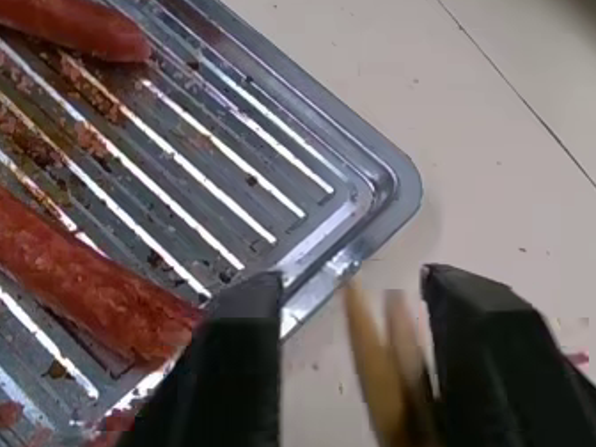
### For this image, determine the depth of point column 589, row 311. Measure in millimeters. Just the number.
229

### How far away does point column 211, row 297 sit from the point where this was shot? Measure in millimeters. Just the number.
201

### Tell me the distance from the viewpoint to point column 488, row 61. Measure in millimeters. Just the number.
289

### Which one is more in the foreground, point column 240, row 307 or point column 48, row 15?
point column 240, row 307

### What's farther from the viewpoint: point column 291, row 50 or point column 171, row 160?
point column 291, row 50

